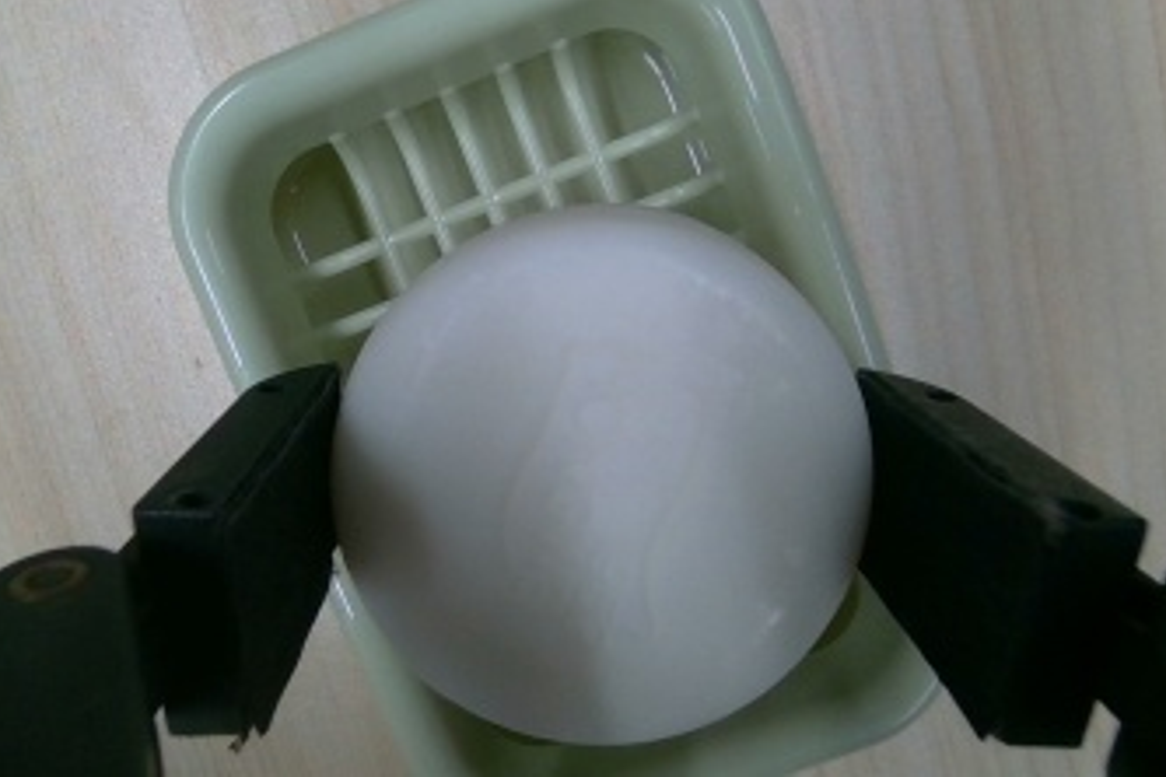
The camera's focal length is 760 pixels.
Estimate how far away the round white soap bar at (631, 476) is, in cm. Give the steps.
Real size ~ 5.4 cm
Opposite edges: (334, 476), (870, 476)
Apparent size = 870 - 334 = 536 px
Distance from the camera = focal length * real size / apparent size = 760 * 5.4 / 536 = 7.7 cm
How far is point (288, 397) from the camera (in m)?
0.083
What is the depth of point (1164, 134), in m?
0.130
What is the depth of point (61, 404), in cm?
14.1
